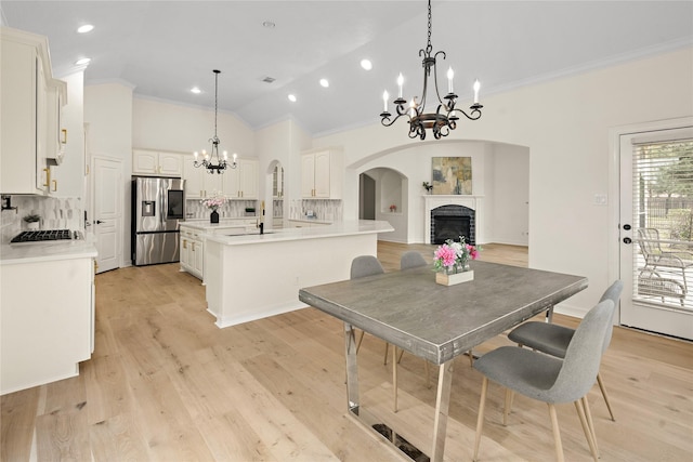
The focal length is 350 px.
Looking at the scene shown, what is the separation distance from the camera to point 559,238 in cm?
406

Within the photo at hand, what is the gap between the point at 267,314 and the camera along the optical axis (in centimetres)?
399

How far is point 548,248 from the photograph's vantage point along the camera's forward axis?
4.16 m

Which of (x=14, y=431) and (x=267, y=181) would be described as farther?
(x=267, y=181)

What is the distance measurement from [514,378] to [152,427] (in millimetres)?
1980

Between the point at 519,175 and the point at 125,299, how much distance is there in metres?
9.62

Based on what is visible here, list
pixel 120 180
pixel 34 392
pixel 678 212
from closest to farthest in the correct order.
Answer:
pixel 34 392
pixel 678 212
pixel 120 180

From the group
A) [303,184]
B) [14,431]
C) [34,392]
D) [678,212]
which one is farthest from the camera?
[303,184]

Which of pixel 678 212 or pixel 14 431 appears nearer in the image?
pixel 14 431

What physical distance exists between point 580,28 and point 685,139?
55.1 inches

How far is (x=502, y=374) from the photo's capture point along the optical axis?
1698mm

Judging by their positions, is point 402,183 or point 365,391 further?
point 402,183

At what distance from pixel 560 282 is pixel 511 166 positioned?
8589 mm

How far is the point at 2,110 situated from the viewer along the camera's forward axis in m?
2.21

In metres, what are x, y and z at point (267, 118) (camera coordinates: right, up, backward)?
(-1.77, 2.54, -7.95)

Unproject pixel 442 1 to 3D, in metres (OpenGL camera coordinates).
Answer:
(1.02, 2.45, -3.76)

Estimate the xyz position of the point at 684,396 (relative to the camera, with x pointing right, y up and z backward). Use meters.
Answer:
(2.25, -1.10, -2.34)

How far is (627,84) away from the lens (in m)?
3.48

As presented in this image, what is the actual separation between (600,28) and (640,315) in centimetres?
281

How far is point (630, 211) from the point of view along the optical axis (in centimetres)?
353

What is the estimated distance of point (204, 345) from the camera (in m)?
3.17

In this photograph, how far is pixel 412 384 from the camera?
2.50 metres

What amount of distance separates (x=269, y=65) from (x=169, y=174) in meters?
3.21
